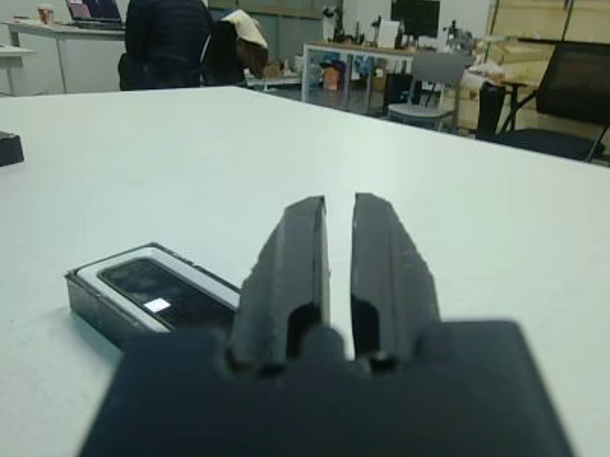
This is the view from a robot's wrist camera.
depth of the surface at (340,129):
662 mm.
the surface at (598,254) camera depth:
330 mm.
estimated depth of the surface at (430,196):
424 mm.
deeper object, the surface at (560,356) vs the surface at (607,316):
The surface at (607,316).
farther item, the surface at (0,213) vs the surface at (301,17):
The surface at (301,17).
